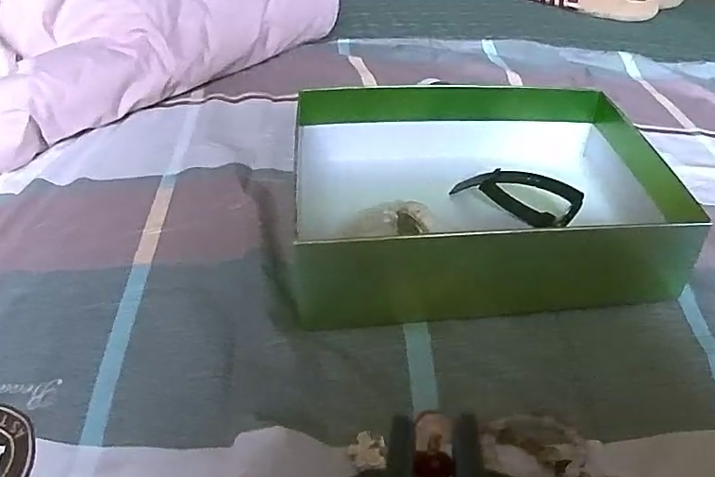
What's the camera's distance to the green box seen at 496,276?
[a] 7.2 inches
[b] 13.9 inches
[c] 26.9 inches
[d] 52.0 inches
b

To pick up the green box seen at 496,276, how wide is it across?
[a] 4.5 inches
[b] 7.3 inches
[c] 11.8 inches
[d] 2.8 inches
c

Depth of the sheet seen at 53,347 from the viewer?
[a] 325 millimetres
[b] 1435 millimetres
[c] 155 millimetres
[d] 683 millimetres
a

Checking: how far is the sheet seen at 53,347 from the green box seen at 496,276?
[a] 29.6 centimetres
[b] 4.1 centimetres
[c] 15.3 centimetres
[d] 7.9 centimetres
a

